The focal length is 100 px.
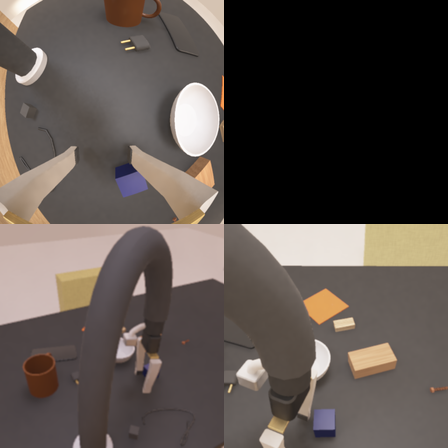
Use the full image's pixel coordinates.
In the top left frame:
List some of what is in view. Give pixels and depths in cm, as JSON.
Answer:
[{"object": "bowl", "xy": [194, 119], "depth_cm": 15.0}, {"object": "phone", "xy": [179, 34], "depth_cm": 16.3}, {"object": "block", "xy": [130, 180], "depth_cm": 11.4}, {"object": "mug", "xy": [128, 12], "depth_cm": 13.2}, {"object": "plug", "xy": [138, 43], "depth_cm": 15.4}]

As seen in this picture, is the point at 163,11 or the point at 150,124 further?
the point at 163,11

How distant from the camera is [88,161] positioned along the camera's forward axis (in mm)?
153

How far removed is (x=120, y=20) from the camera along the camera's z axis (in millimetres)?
157

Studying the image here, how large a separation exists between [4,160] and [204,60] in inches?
26.07

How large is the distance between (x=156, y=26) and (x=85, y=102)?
0.806 feet

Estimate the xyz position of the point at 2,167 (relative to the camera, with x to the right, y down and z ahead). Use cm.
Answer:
(-35.0, 18.4, 16.0)

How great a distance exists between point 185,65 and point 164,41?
2.63 inches

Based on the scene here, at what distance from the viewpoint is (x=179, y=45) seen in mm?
160

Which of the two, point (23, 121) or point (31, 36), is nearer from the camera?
point (23, 121)

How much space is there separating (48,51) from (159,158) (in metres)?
0.309

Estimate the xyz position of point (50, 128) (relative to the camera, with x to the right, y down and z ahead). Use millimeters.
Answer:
(-109, 30, 159)

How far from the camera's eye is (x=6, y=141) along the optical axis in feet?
0.718

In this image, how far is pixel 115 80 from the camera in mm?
163

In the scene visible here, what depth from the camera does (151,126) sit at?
0.155 metres

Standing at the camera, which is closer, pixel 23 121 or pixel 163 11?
pixel 23 121

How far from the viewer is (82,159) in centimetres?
15.3

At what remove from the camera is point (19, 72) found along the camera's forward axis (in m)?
0.131
